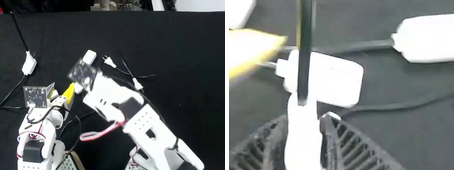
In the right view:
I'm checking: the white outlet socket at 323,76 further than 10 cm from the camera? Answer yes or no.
yes

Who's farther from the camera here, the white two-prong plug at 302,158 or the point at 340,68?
the point at 340,68

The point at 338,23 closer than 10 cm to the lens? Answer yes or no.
no

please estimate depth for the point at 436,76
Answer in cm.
28.2 cm

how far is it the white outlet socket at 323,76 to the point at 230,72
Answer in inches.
5.6 in

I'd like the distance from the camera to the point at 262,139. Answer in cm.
11.5 cm

